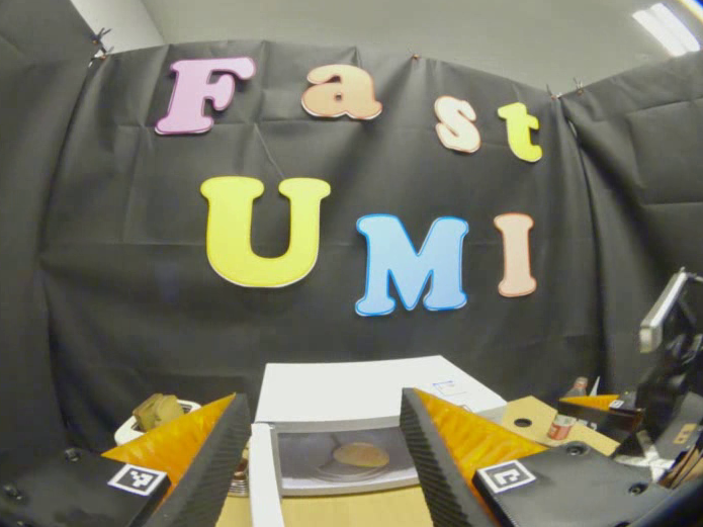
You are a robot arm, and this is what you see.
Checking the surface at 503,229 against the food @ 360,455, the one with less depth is the food @ 360,455.
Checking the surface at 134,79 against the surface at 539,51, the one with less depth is the surface at 134,79.
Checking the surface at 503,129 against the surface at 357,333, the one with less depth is the surface at 357,333.
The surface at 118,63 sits 715 millimeters from the camera.
